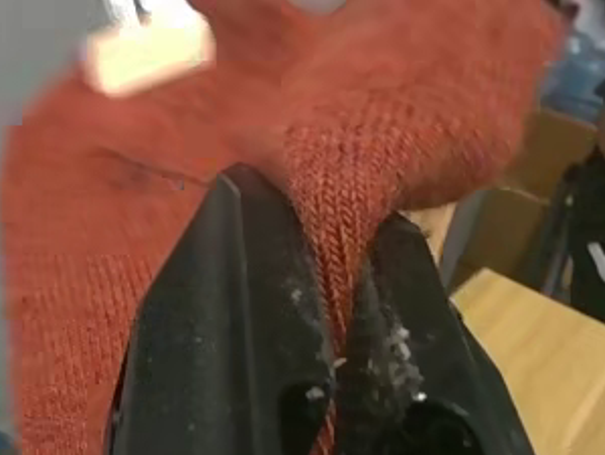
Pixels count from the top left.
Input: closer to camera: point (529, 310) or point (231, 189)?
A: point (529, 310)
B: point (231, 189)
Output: B: point (231, 189)
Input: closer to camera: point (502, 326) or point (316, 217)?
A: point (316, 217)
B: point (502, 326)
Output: A: point (316, 217)
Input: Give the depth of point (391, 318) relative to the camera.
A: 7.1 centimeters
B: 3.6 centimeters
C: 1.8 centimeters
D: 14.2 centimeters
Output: A: 7.1 centimeters
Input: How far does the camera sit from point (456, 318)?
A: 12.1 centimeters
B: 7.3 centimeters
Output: B: 7.3 centimeters
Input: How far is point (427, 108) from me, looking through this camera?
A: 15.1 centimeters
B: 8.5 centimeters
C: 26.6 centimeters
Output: B: 8.5 centimeters
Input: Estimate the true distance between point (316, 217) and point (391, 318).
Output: 1.2 centimeters
